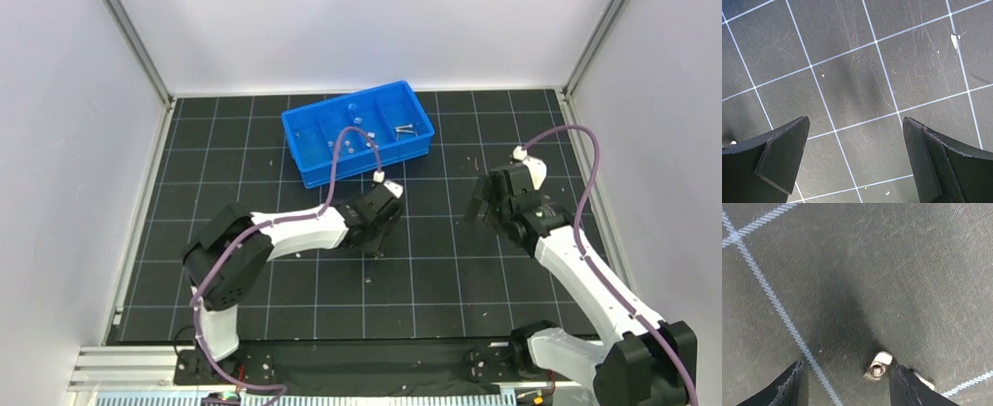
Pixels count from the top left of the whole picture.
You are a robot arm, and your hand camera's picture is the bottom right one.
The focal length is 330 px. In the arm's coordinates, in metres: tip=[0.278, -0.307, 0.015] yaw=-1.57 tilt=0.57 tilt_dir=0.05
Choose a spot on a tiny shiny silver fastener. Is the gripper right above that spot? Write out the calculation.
Tiny shiny silver fastener: pixel (877, 368)
Spot straight below the gripper: (849, 367)
Gap right in the image ≈ 0.013 m
Gap up in the image ≈ 0.000 m
Image right, in the arm's axes = (cos(yaw), sin(yaw)) = (cos(-1.57), sin(-1.57)) = (0.001, -1.000)
Image up, in the arm's axes = (-sin(yaw), cos(yaw)) = (1.000, 0.001)
Move = gap right × image right + gap up × image up = 0.013 × (0.001, -1.000) + 0.000 × (1.000, 0.001) = (0.000, -0.013) m
New position = tip + move = (0.278, -0.307) + (0.000, -0.013) = (0.278, -0.320) m
Distance to move = √(0.000² + (-0.013)²) = 0.013 m
Lined up (within 0.02 m)? 0.013 < 0.02, so yes
